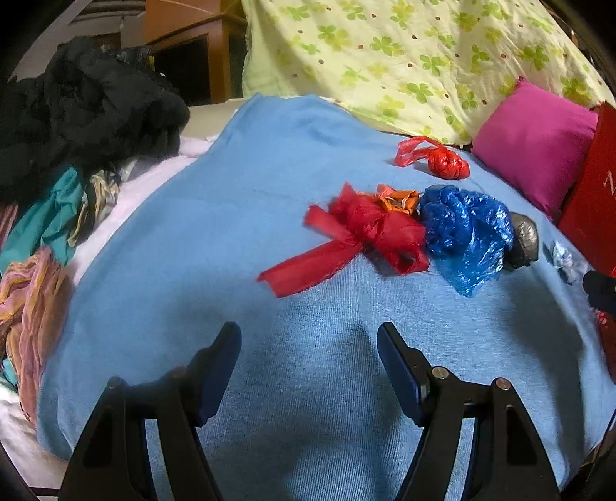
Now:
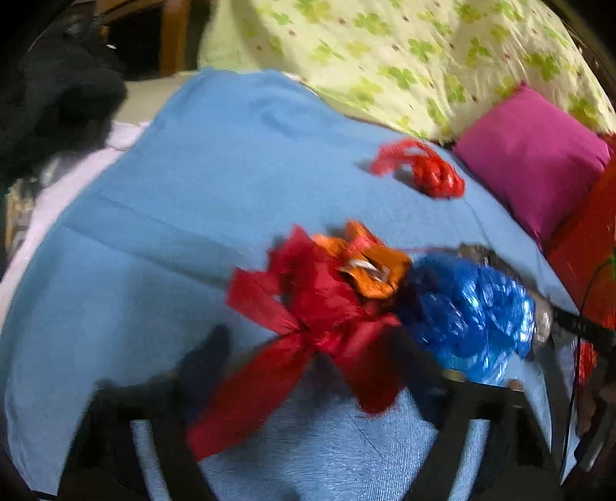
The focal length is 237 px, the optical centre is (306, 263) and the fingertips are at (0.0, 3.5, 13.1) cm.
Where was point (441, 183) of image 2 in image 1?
[447, 165]
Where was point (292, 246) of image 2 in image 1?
[343, 195]
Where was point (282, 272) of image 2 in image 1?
[339, 207]
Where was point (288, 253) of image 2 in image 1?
[341, 200]
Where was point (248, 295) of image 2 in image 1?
[318, 216]
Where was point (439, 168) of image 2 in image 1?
[446, 155]
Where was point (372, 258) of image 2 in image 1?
[394, 196]
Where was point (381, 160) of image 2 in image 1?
[401, 154]
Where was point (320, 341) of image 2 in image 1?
[367, 231]
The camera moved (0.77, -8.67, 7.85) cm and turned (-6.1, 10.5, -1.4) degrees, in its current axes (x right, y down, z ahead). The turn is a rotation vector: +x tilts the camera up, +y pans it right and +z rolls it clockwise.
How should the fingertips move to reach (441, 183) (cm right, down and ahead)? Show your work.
Match in image 1: (447, 165)
Lens distortion: too large to triangulate
Depth by eye: about 24.6 cm
Right of the camera: about 16.6 cm
Down from the camera: about -9.9 cm
Offset = (right, down, depth) - fingertips = (16.6, -9.9, 24.6) - (0.0, 3.5, 13.1) = (16.6, -13.4, 11.5) cm
Between the fingers? no
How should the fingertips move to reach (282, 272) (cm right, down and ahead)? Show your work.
Match in image 1: (339, 207)
Lens distortion: small
With the camera's turn undone = (339, 207) rotated by (6.1, -10.5, 1.4) degrees = (297, 180)
Shift in y = 180 - 272 = -92 px
Pixels from centre = 180 - 263 = -83 px
Depth = (focal length * move down - pixels from centre * move ahead) / shift = (237 * (-8.67) - (-83) * 7.85) / (-92) = (-2054.79 - (-651.55)) / (-92) = -1403.24 / (-92) = 15.3 cm
Right of the camera = (x - centre x) * depth / focal length = (282 - 306) * 15.3 / 237 = -1.5 cm
Down from the camera = (y - centre y) * depth / focal length = (272 - 263) * 15.3 / 237 = 0.6 cm
Offset = (right, down, depth) - fingertips = (-1.5, 0.6, 15.3) - (0.0, 3.5, 13.1) = (-1.5, -2.9, 2.2) cm
Between the fingers? no
